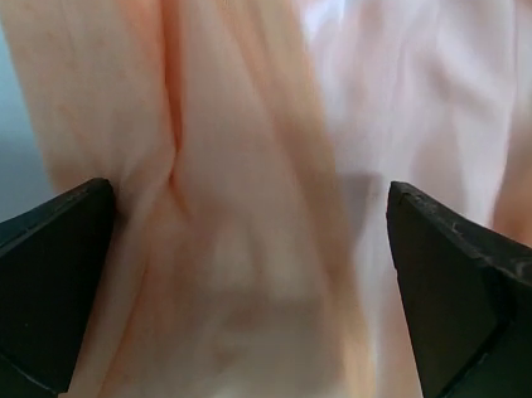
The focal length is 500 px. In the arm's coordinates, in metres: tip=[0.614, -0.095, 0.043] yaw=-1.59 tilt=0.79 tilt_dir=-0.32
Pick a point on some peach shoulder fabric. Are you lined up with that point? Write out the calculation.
Peach shoulder fabric: pixel (250, 57)
Spot straight below the gripper: (247, 192)
Error right in the image ≈ -0.003 m
Error up in the image ≈ 0.040 m
Image right, in the arm's axes = (cos(yaw), sin(yaw)) = (cos(-1.59), sin(-1.59)) = (-0.019, -1.000)
Image up, in the arm's axes = (-sin(yaw), cos(yaw)) = (1.000, -0.019)
Move = error right × image right + error up × image up = -0.003 × (-0.019, -1.000) + 0.040 × (1.000, -0.019) = (0.040, 0.002) m
Target = tip + move = (0.614, -0.095) + (0.040, 0.002) = (0.654, -0.093) m
Length of the move = √(0.040² + 0.002²) = 0.040 m
Lined up (within 0.02 m)? 0.040 ≥ 0.02, so no
